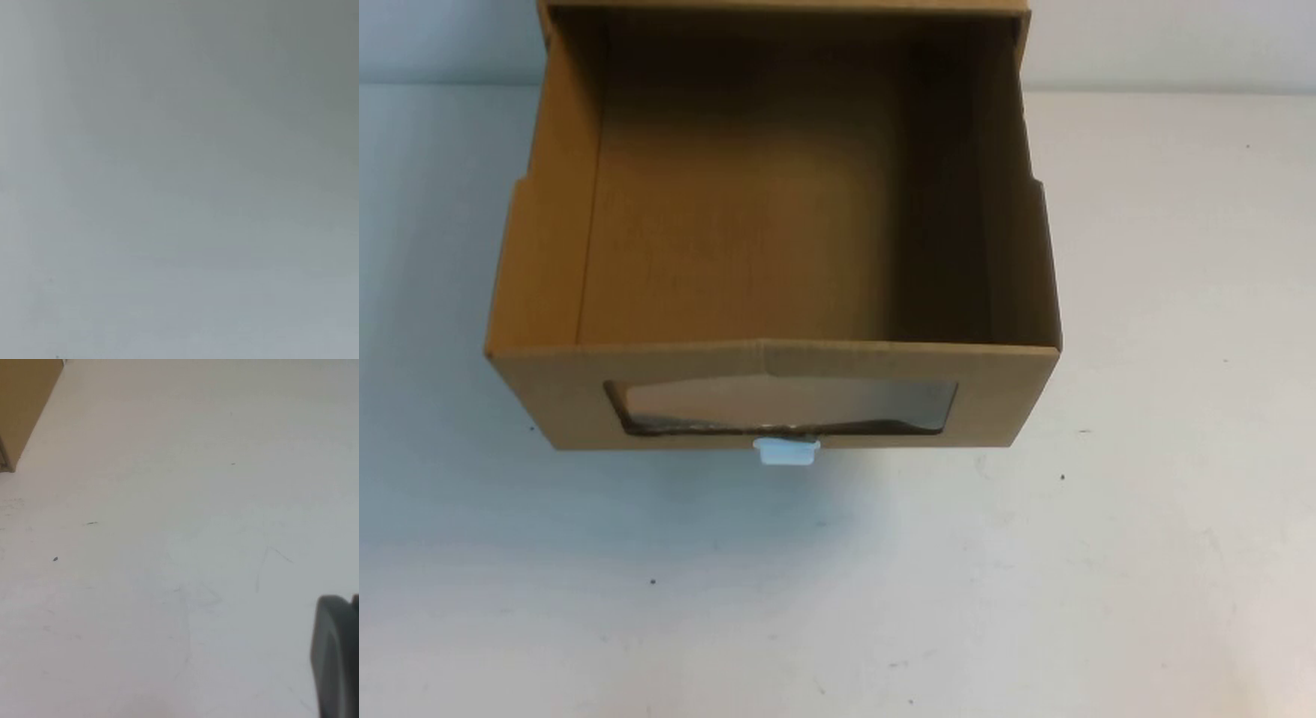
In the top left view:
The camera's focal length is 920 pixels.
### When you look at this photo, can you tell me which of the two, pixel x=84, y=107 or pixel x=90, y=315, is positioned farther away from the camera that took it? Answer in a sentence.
Given pixel x=84, y=107 and pixel x=90, y=315, the farther one from the lens is pixel x=84, y=107.

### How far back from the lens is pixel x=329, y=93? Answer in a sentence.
Measured from the camera, pixel x=329, y=93 is 15.9 inches away.

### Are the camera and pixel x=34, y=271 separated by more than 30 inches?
No.

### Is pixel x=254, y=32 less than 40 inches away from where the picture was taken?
Yes.

